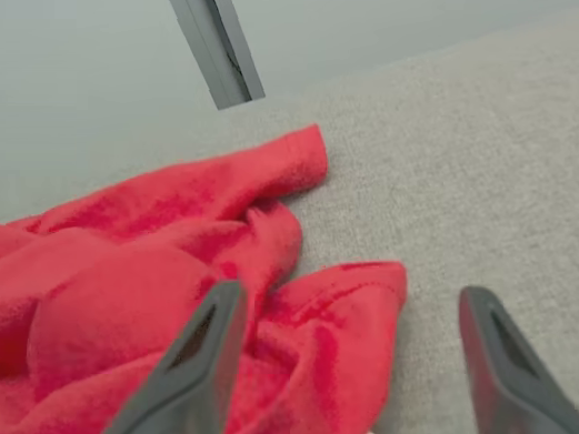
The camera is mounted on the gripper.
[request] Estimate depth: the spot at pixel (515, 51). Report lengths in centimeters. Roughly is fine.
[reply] 33 cm or so.
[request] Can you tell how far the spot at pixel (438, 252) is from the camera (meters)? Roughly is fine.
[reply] 0.19 m or so.
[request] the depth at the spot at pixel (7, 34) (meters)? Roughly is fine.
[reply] I'd say 0.67 m.
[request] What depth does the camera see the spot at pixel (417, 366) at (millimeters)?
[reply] Its depth is about 154 mm.
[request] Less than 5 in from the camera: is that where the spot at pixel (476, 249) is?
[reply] no
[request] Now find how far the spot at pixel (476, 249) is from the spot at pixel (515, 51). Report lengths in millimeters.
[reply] Straight line: 194 mm.
